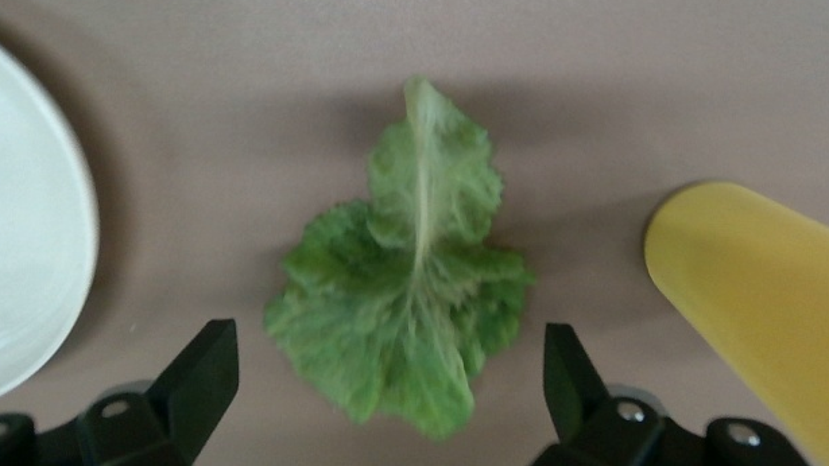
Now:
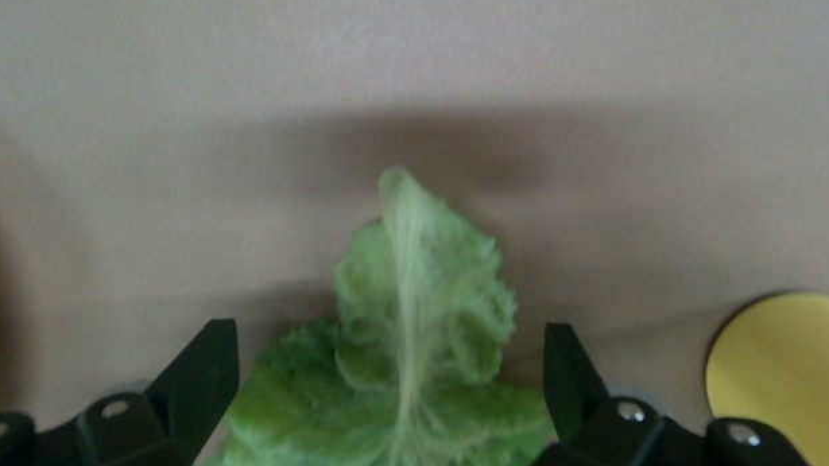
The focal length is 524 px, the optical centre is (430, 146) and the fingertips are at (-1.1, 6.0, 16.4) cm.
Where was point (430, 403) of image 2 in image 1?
[438, 256]
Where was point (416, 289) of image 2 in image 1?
[430, 165]
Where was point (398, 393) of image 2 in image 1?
[414, 248]
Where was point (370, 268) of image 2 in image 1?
[394, 155]
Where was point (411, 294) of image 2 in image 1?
[426, 168]
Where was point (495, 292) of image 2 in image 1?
[487, 175]
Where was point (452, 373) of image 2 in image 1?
[454, 234]
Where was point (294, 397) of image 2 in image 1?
[335, 255]
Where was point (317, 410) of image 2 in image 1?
[352, 265]
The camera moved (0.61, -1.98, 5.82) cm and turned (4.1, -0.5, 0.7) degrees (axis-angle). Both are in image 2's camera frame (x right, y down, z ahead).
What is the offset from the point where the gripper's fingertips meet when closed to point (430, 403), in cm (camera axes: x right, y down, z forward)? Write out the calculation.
Match in image 1: (438, 256)
Lens distortion: small
Corrected for the turn = (438, 256) rotated by (-4.1, 0.5, -0.7) degrees = (444, 296)
Parallax in y = 296 - 403 = -107 px
Pixels from centre = 296 - 146 = 150 px
Depth = (focal length * move down - pixels from centre * move ahead) / parallax = (524 * (-1.98) - 150 * 5.82) / (-107) = (-1037.52 - 873) / (-107) = -1910.52 / (-107) = 17.9 cm
Right of the camera = (x - centre x) * depth / focal length = (430 - 430) * 17.9 / 524 = 0.0 cm
Down from the camera = (y - centre y) * depth / focal length = (403 - 146) * 17.9 / 524 = 8.8 cm
Offset = (right, down, depth) - fingertips = (0.0, 8.8, 17.9) - (-1.1, 6.0, 16.4) = (1.1, 2.8, 1.5) cm
If I closed now, would that point be between the fingertips? no
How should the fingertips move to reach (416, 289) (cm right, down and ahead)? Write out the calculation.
Match in image 1: (430, 165)
Lens distortion: small
Corrected for the turn = (430, 165) rotated by (-4.1, 0.5, -0.7) degrees = (435, 203)
Parallax in y = 203 - 289 = -86 px
Pixels from centre = 203 - 146 = 57 px
Depth = (focal length * move down - pixels from centre * move ahead) / parallax = (524 * (-1.98) - 57 * 5.82) / (-86) = (-1037.52 - 331.74) / (-86) = -1369.26 / (-86) = 15.9 cm
Right of the camera = (x - centre x) * depth / focal length = (416 - 430) * 15.9 / 524 = -0.4 cm
Down from the camera = (y - centre y) * depth / focal length = (289 - 146) * 15.9 / 524 = 4.3 cm
Offset = (right, down, depth) - fingertips = (-0.4, 4.3, 15.9) - (-1.1, 6.0, 16.4) = (0.7, -1.7, -0.5) cm
If I closed now, would that point be between the fingertips? maybe
